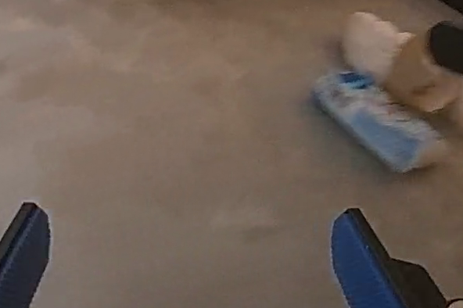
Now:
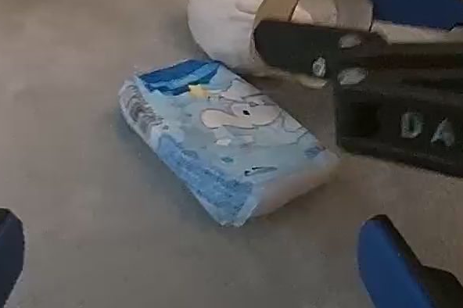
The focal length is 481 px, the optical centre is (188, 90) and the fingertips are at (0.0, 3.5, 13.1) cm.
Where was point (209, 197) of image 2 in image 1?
[391, 149]
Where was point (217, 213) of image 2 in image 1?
[394, 161]
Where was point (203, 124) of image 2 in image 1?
[376, 110]
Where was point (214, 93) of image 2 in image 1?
[374, 95]
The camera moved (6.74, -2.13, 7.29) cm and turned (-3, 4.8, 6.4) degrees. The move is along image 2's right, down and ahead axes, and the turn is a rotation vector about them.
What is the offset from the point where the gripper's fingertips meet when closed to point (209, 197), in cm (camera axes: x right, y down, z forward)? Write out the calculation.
In image 1: (391, 149)
Lens distortion: too large to triangulate
Depth by eye: about 14.3 cm
Right of the camera = (x - centre x) * depth / focal length = (209 - 188) * 14.3 / 481 = 0.6 cm
Down from the camera = (y - centre y) * depth / focal length = (197 - 90) * 14.3 / 481 = 3.2 cm
From the fingertips = (right, down, depth) - fingertips = (0.6, 3.2, 14.3) - (0.0, 3.5, 13.1) = (0.6, -0.3, 1.2) cm
Between the fingers? maybe
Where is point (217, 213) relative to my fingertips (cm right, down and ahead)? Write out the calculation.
In image 1: (394, 161)
Lens distortion: too large to triangulate
Depth by eye: about 14.2 cm
Right of the camera = (x - centre x) * depth / focal length = (217 - 188) * 14.2 / 481 = 0.9 cm
Down from the camera = (y - centre y) * depth / focal length = (213 - 90) * 14.2 / 481 = 3.6 cm
From the fingertips = (right, down, depth) - fingertips = (0.9, 3.6, 14.2) - (0.0, 3.5, 13.1) = (0.9, 0.1, 1.1) cm
Between the fingers? maybe
